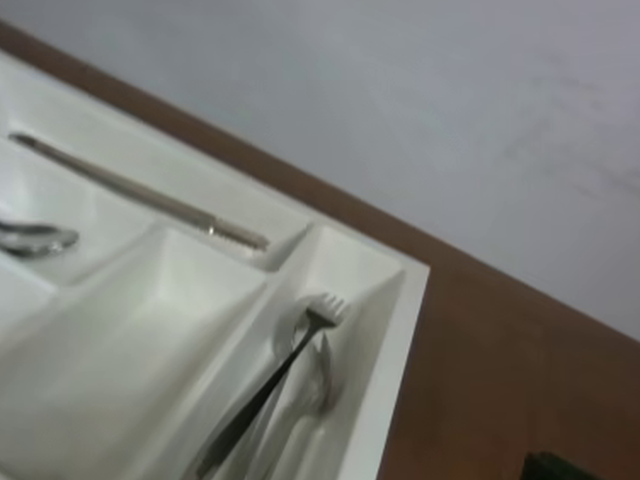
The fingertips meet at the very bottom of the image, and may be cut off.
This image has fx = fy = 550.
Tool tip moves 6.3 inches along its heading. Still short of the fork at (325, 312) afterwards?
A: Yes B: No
A: Yes
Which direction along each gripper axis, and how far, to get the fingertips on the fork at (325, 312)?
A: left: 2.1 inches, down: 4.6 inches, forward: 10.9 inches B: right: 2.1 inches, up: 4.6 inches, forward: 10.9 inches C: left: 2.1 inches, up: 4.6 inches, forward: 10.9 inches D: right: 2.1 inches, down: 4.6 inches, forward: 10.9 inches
D: right: 2.1 inches, down: 4.6 inches, forward: 10.9 inches
